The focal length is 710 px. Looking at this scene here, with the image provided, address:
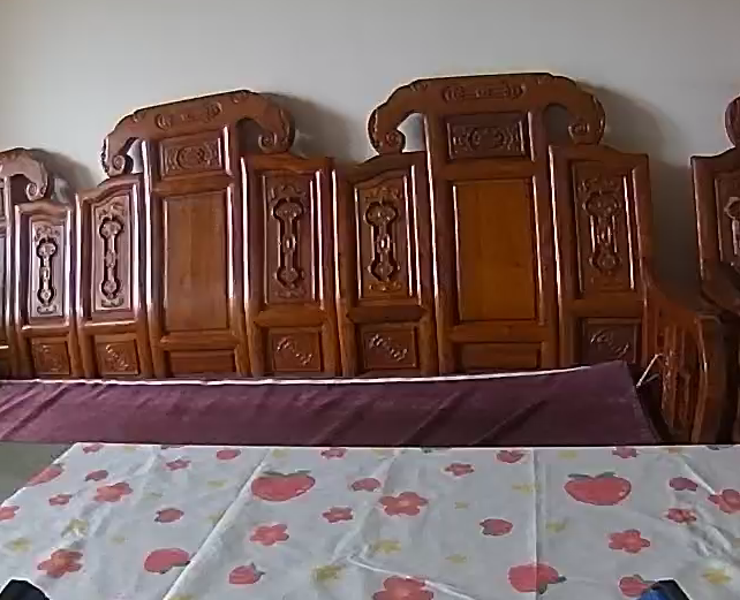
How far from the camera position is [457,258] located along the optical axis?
1536 mm

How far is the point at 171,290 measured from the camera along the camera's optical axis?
1.690 m

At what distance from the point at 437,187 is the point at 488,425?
1.864 ft

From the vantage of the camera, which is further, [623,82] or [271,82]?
[271,82]

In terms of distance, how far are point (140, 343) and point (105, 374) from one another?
13.6cm

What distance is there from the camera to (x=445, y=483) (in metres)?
0.824

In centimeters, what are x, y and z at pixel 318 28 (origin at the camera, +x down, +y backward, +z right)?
(-64.4, -158.9, -11.5)

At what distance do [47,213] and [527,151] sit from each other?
4.068 feet

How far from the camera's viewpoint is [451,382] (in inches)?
56.99

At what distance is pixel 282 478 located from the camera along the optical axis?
864 mm

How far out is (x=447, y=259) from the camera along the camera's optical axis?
5.051 feet

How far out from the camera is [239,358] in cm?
164.9

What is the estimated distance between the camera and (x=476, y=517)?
740mm

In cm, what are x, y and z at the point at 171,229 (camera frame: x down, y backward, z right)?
(-17.9, -169.1, -48.3)

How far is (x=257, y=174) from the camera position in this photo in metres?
1.635

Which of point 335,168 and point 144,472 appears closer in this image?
point 144,472

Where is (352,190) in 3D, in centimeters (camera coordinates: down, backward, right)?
(-24.7, -159.2, -3.9)

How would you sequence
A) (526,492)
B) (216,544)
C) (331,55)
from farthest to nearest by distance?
(331,55), (526,492), (216,544)

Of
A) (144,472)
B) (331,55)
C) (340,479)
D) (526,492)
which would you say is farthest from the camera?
(331,55)

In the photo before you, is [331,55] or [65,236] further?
[65,236]

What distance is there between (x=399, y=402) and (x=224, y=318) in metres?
0.513

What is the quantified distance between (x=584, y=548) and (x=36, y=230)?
1.661m

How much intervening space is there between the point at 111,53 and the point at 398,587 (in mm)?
1585
